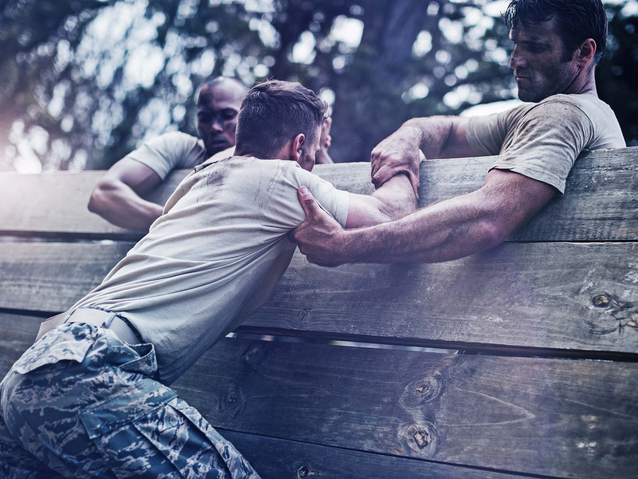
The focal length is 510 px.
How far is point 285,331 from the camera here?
73.5 inches

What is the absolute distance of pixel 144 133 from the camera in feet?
20.5

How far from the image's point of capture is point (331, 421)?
1.62m

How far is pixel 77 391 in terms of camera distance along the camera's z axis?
3.97 feet

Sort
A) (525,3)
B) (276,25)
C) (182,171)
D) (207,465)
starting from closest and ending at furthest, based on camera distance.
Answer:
1. (207,465)
2. (525,3)
3. (182,171)
4. (276,25)

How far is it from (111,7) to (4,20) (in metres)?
1.24

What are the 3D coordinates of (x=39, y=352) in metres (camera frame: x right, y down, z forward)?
(-0.68, 0.28, 1.27)

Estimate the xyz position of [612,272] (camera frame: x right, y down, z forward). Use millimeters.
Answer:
(854, 97, 1467)

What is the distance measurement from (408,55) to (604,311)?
446 cm

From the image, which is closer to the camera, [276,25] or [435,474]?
[435,474]

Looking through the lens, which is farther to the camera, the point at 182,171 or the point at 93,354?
the point at 182,171

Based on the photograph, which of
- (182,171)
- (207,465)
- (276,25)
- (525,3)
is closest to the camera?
(207,465)

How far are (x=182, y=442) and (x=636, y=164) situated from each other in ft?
5.09

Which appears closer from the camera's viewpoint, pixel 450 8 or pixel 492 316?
pixel 492 316

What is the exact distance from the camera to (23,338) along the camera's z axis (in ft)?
7.62

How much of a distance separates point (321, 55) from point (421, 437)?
4.67 metres

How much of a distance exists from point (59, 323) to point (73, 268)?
1.06 metres

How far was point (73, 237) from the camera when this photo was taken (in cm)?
261

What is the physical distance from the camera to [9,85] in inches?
203

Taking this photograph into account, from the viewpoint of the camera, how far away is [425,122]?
217cm

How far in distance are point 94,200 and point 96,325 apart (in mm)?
1229

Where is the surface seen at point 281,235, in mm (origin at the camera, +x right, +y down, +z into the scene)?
(-116, -13, 1587)

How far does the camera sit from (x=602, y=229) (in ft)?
5.07
